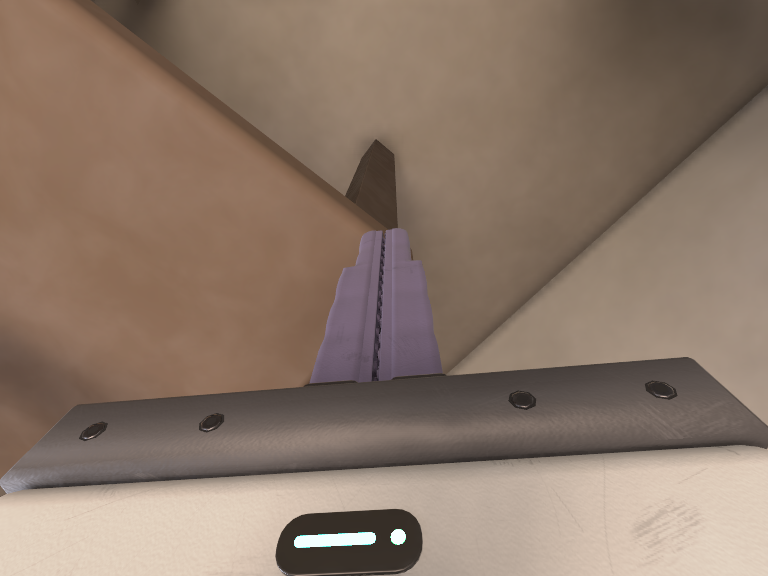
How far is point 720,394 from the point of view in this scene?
0.218ft

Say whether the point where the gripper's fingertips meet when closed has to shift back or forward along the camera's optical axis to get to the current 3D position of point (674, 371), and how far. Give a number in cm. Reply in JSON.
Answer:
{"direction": "back", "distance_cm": 13.5}

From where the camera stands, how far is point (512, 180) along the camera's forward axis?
32.69 inches

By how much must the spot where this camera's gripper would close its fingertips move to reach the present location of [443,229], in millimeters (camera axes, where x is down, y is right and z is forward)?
(-113, 133, 675)

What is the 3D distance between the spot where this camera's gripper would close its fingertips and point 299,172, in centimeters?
9.0

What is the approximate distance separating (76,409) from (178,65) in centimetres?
86.4

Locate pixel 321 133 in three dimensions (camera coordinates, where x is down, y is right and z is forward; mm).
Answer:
(-315, -127, 794)

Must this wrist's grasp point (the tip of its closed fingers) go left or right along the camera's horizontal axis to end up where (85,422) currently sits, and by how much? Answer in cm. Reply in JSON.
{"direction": "left", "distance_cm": 6.2}

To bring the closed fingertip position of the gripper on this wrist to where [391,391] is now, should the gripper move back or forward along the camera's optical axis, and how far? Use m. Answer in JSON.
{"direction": "back", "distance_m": 0.131}

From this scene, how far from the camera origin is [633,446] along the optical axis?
0.061 m

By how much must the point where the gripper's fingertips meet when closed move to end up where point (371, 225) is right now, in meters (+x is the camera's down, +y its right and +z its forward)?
(-0.024, -0.010, 0.062)

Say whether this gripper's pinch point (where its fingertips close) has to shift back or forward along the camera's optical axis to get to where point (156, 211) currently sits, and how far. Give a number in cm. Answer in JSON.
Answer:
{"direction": "forward", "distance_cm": 4.9}

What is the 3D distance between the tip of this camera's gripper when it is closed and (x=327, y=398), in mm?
137

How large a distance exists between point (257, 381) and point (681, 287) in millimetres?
679

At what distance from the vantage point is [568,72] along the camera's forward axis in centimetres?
73.8

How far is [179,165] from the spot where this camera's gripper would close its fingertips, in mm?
145

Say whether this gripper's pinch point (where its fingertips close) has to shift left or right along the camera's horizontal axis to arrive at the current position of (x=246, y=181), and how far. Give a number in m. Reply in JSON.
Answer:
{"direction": "left", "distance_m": 0.088}

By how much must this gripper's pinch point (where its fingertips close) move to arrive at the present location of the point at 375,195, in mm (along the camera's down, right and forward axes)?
(-79, -11, 208)

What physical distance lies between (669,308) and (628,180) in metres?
0.327

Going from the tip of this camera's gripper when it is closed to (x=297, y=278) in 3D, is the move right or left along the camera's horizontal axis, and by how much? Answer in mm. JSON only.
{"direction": "left", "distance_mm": 63}
